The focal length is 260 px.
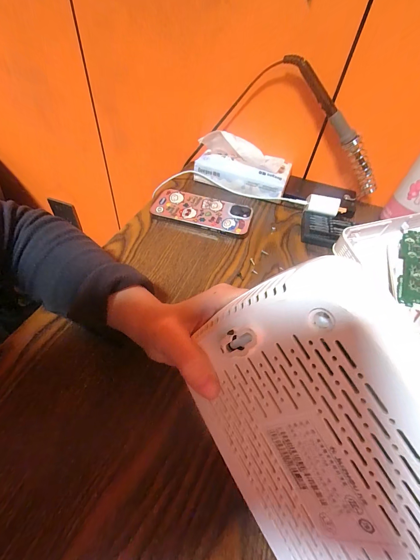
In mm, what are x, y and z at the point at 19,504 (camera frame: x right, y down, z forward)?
(-127, 149, 175)

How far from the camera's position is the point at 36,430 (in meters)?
0.204

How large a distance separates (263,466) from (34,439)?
0.567ft

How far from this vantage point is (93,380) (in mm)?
231

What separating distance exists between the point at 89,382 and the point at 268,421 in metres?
0.167

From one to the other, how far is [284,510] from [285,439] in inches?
1.72

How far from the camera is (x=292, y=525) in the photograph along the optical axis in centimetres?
13.6

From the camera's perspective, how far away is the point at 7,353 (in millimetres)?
242

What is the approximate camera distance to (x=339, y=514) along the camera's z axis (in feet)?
0.387

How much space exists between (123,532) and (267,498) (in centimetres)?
10.2

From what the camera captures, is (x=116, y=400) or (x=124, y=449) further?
(x=116, y=400)

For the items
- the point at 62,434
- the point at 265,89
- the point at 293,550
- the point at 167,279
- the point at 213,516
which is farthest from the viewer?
the point at 265,89

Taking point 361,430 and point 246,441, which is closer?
point 361,430

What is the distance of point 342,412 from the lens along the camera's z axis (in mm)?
107

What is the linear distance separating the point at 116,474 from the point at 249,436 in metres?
0.113

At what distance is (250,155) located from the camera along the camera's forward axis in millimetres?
397

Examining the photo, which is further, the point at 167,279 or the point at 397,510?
the point at 167,279

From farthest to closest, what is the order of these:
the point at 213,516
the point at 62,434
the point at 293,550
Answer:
the point at 62,434 > the point at 213,516 > the point at 293,550

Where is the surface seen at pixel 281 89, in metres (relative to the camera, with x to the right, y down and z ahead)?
(0.107, -0.285, 0.396)

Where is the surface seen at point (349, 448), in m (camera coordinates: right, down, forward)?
(0.058, 0.069, 0.109)

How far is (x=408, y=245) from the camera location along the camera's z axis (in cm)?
27.4

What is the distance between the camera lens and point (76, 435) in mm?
204

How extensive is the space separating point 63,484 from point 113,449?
0.036m
